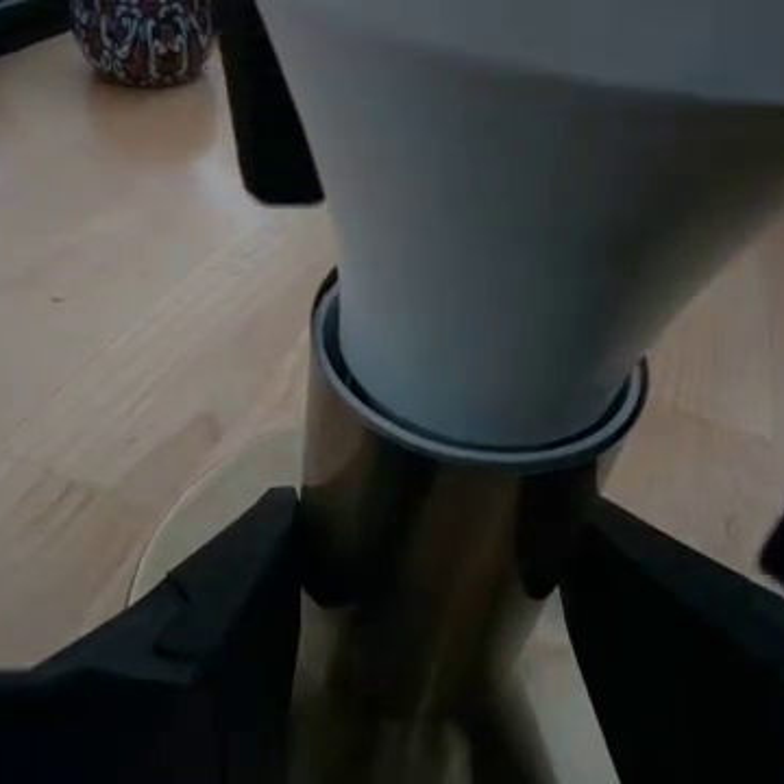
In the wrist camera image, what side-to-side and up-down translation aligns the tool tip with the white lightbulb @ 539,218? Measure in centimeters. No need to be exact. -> Right: 0 cm, up: 5 cm.
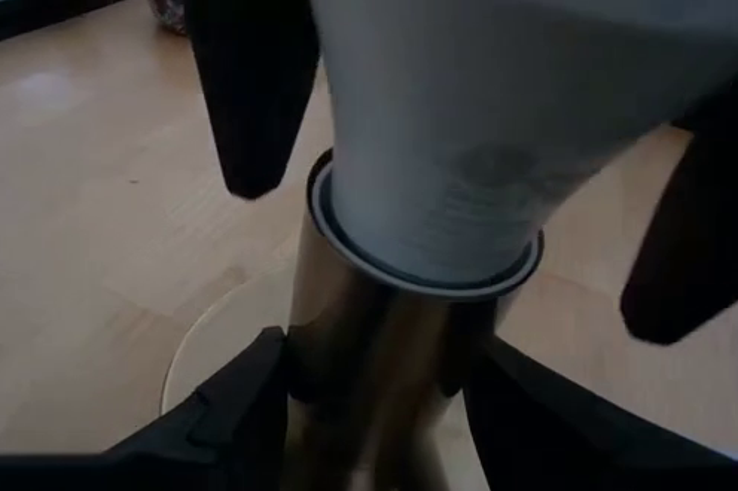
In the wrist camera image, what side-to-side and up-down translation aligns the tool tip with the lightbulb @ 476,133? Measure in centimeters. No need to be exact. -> Right: 0 cm, up: 5 cm.
